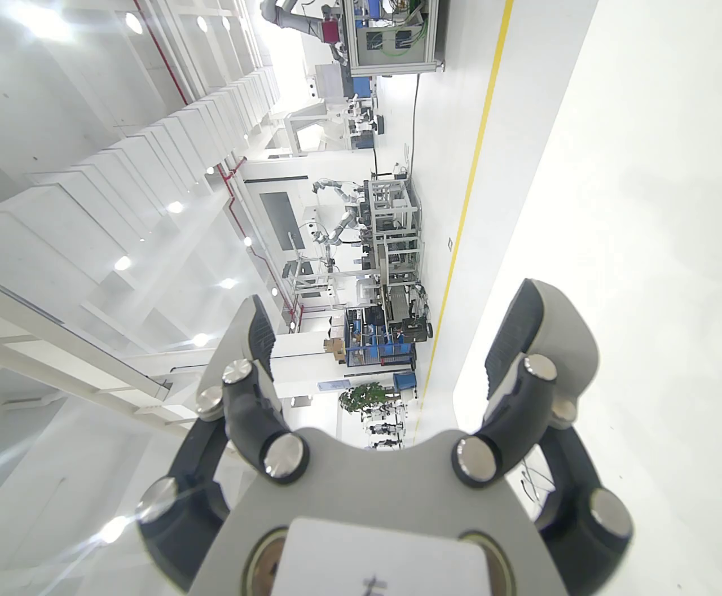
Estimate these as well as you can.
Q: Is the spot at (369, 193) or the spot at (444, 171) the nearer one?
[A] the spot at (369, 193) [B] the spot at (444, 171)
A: B
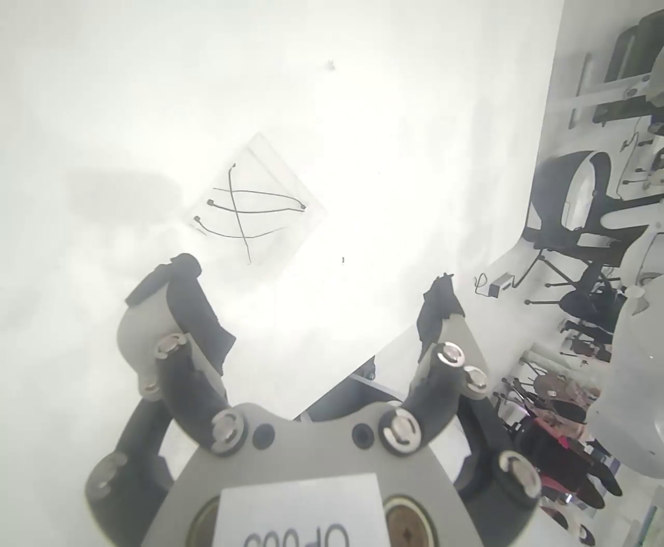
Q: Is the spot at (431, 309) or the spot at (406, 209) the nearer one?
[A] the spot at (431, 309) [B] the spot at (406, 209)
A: A
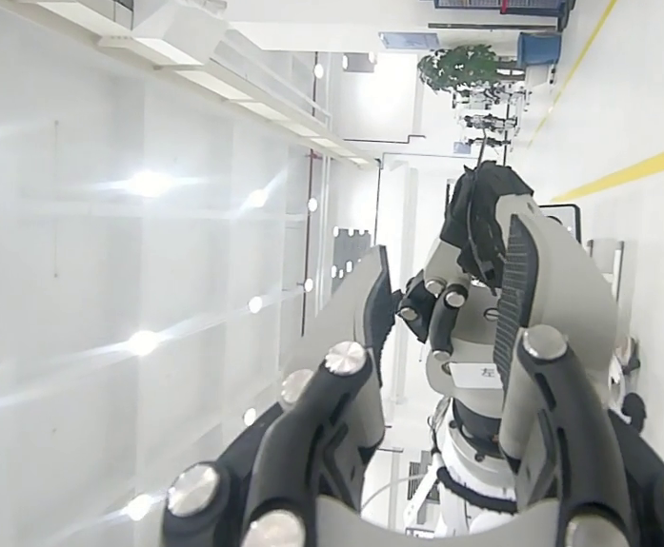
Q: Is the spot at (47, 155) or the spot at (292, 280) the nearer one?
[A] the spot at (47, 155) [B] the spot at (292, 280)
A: A
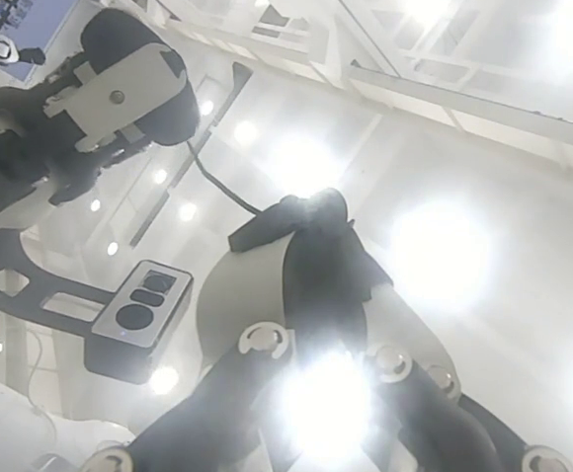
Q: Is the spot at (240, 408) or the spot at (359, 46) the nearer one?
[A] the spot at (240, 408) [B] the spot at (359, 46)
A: A
